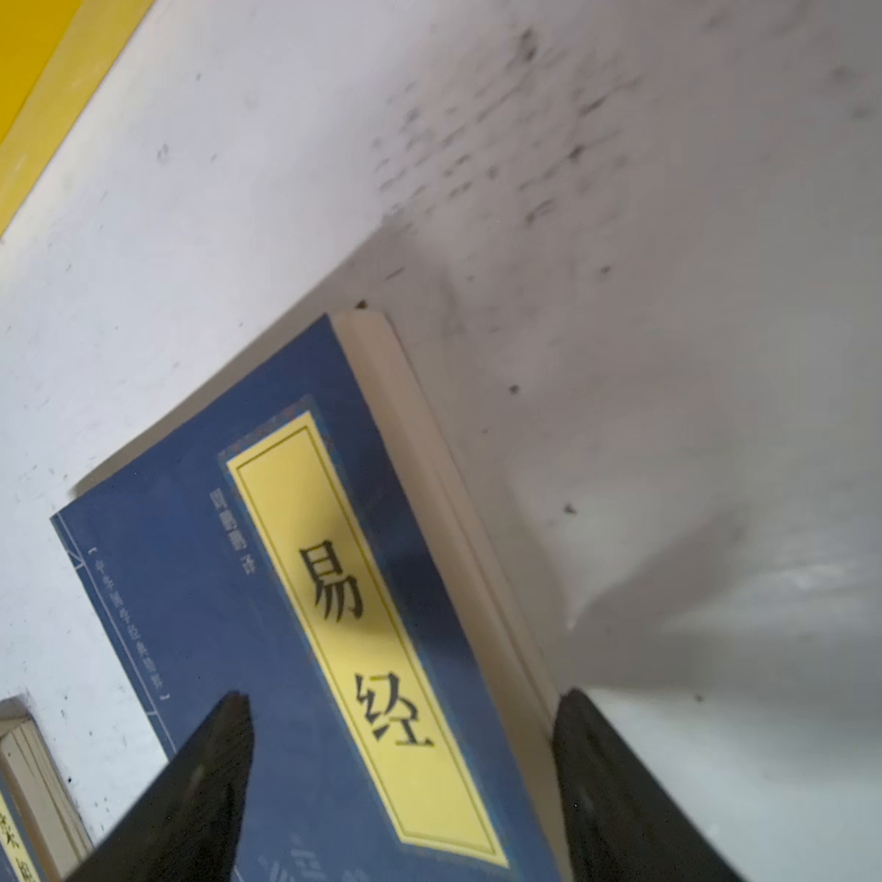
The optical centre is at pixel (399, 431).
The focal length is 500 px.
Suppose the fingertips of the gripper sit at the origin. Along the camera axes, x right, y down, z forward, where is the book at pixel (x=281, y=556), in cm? (-2.6, -2.5, 1.5)
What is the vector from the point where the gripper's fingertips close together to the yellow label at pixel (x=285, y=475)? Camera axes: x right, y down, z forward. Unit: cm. (-2.3, -4.2, 0.9)
